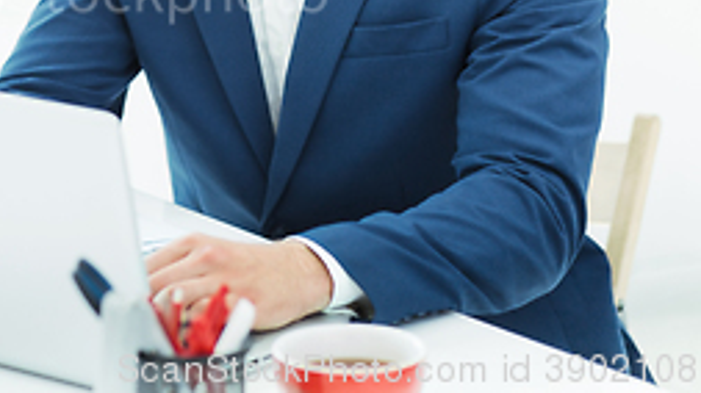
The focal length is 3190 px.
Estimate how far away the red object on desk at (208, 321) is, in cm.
215.4
